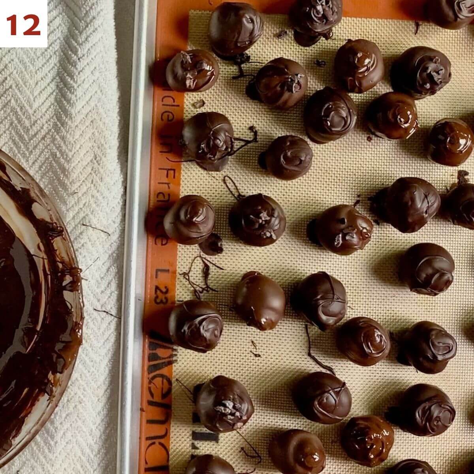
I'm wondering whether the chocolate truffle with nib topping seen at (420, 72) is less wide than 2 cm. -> Nope.
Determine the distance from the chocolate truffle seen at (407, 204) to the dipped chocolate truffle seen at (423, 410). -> 10.6 cm.
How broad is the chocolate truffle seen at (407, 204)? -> 3.5 cm.
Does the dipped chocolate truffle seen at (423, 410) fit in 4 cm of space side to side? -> Yep.
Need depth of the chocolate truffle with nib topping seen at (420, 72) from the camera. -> 40.2 cm.
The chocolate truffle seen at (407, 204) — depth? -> 39.9 cm.
